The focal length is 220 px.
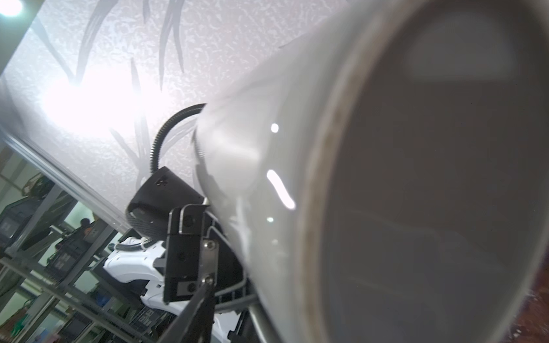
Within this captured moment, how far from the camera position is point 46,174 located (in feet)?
2.07

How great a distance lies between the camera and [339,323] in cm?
8.3

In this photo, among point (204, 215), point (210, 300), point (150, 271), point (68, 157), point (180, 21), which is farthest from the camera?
point (68, 157)

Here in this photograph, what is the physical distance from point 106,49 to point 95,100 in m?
0.13

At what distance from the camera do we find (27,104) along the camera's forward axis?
59.3cm

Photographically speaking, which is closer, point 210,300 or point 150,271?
point 210,300

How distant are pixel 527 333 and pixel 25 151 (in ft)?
3.54

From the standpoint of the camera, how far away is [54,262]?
2.03 m

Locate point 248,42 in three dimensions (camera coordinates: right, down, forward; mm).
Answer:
(-71, -324, 584)

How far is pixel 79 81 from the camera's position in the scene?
0.58 meters

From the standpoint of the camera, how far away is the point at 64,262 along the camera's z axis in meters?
2.03

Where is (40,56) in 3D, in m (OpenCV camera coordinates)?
(-0.617, -0.286, 0.562)

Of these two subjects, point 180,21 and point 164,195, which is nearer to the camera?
point 164,195

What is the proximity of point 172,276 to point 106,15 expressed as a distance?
2.263 feet

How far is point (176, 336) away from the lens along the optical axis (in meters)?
0.07

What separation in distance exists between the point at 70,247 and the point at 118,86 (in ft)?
7.27

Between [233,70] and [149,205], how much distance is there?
0.48m

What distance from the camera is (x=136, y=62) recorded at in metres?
0.58

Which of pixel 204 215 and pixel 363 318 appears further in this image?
pixel 204 215

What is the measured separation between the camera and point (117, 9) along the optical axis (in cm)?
54.3

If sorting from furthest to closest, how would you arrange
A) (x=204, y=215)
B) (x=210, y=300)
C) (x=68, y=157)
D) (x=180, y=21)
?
(x=68, y=157)
(x=180, y=21)
(x=204, y=215)
(x=210, y=300)

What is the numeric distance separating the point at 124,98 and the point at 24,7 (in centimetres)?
29.1

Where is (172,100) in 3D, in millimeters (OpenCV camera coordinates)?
(-290, -189, 613)
